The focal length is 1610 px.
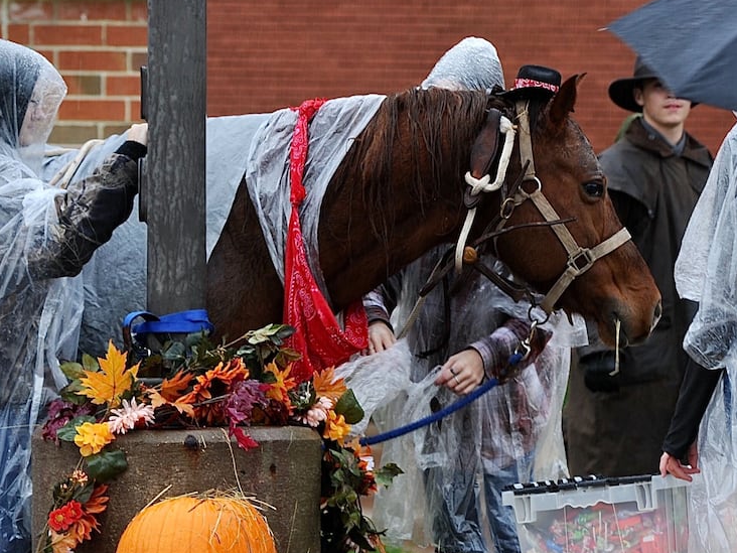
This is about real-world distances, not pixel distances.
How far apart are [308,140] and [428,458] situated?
1.15 metres

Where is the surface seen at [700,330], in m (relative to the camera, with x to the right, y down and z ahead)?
(0.90, 0.15, 4.34)

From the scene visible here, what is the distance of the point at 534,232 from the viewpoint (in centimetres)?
479

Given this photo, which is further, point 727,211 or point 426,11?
point 426,11

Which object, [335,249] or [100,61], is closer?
[335,249]

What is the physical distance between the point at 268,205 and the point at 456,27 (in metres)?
14.2

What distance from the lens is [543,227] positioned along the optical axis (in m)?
4.77

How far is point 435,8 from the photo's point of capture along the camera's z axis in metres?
18.8

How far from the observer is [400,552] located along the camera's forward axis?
17.6 feet

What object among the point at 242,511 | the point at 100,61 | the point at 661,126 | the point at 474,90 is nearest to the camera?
the point at 242,511

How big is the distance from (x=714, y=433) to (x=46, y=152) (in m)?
2.57

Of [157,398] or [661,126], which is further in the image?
[661,126]

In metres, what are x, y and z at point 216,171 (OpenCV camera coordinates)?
(-0.46, -0.32, 4.97)

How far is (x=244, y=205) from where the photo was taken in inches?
197

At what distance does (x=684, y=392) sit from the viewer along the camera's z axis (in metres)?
4.56

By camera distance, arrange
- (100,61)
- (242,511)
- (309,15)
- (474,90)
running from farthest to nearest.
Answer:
(309,15) → (100,61) → (474,90) → (242,511)

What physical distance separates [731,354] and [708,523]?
54cm

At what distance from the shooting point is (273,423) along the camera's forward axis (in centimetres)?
459

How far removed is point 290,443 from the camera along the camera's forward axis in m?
4.48

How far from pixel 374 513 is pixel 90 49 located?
374cm

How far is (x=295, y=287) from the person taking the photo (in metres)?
4.84

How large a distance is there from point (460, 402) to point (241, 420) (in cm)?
93

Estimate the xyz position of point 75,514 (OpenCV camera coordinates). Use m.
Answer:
(-0.78, 0.63, 4.34)
